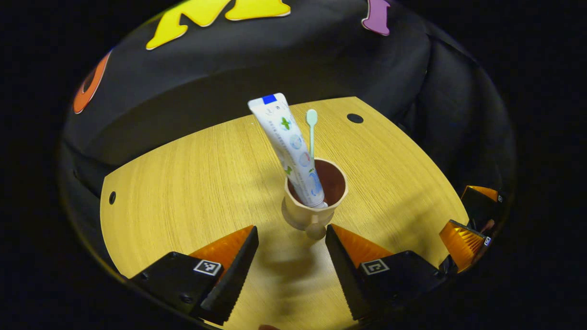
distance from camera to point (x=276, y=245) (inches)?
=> 8.6 inches
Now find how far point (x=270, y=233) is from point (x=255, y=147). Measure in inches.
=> 8.7 inches
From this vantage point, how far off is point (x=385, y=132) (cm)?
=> 42.6 centimetres
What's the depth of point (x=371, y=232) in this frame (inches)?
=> 9.2 inches
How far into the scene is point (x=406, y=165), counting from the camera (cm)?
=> 34.2 centimetres
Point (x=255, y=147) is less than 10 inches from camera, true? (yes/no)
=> no
